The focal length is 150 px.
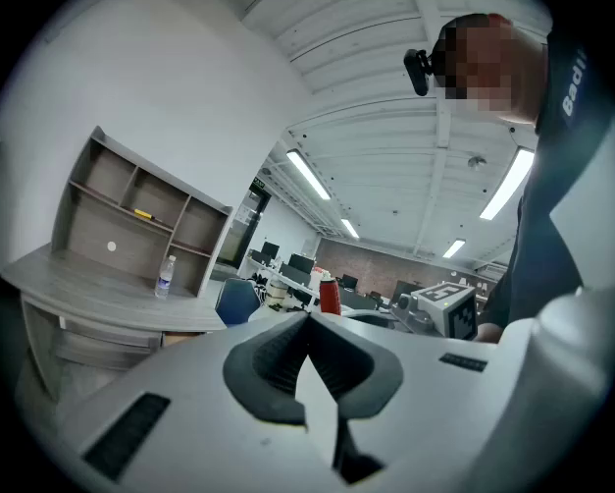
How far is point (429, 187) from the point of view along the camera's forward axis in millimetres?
1855

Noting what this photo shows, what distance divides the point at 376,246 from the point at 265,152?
14.843ft

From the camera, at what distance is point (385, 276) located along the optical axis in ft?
14.411

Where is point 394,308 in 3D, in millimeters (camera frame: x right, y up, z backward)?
(124, -89, -184)

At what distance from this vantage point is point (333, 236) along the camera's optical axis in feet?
17.147

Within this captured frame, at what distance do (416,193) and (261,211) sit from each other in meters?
3.781

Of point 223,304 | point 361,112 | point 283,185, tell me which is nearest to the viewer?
point 223,304

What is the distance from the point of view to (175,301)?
58.8cm

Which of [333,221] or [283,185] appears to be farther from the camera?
[333,221]

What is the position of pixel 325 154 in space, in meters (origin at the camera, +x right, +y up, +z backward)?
(0.286, 1.486, -2.152)

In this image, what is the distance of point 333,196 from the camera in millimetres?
3343

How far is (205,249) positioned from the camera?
854 mm

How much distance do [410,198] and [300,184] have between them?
2381 millimetres

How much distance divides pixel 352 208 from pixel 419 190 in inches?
69.93

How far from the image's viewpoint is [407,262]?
4191mm

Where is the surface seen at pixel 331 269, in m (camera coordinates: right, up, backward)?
(0.842, -0.828, -5.217)

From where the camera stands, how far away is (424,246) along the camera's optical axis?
370.5 centimetres

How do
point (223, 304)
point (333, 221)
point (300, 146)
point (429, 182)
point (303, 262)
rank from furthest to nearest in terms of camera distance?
point (333, 221), point (303, 262), point (300, 146), point (429, 182), point (223, 304)

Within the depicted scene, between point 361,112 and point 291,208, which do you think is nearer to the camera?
point 361,112

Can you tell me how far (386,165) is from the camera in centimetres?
189.1

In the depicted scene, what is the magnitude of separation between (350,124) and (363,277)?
430.8 centimetres

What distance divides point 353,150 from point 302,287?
8.067 ft

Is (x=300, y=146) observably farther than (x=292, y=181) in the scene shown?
No
